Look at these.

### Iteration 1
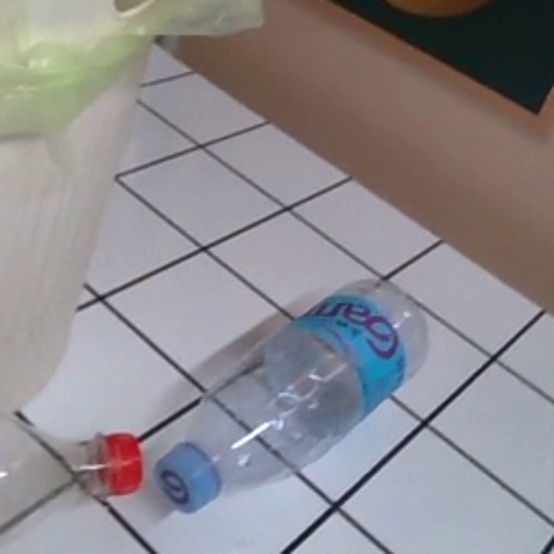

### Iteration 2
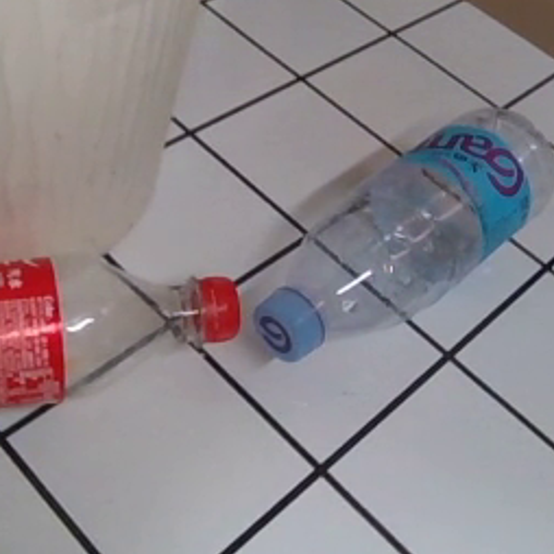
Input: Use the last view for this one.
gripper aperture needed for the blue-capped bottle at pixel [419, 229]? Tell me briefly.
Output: The true width of the blue-capped bottle at pixel [419, 229] is 68mm.
